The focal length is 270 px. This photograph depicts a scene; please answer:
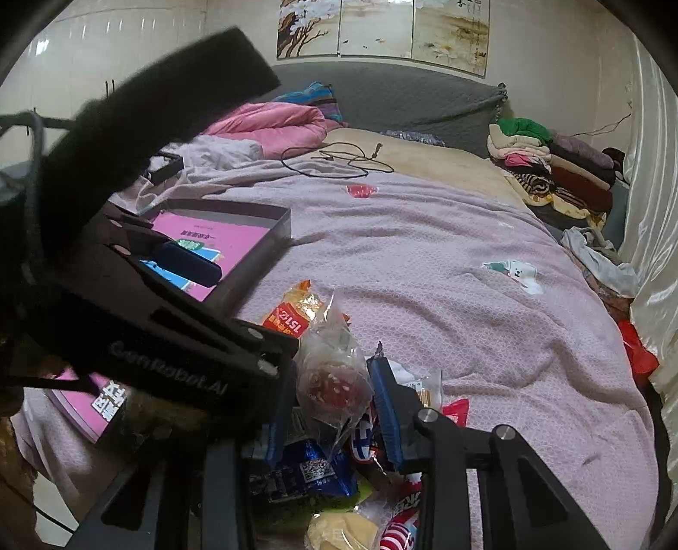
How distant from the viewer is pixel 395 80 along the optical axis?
5.135 feet

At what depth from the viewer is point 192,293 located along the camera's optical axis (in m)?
0.219

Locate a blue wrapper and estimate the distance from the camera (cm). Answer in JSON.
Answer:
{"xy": [304, 474], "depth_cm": 9.5}

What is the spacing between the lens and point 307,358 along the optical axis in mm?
110

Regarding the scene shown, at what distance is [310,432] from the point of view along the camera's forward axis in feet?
0.349

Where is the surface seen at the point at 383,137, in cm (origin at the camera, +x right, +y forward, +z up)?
(27.2, 144.6, 84.2)

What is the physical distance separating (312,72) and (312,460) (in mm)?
2387

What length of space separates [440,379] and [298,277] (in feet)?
0.504

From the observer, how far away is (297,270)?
0.852 ft

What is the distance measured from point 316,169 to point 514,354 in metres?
0.539

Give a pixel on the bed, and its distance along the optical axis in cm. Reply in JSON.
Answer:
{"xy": [447, 263], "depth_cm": 27.9}

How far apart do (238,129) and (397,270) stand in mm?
824

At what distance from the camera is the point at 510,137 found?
1.218 m

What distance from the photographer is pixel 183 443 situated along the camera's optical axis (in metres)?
0.057

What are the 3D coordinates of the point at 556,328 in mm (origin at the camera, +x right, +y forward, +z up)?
(201, 180, -44)

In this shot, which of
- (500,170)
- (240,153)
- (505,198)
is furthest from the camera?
(500,170)

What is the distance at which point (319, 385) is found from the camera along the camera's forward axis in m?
0.099

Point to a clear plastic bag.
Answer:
(332,375)

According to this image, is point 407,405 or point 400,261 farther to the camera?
point 400,261

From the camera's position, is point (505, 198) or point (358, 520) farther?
point (505, 198)
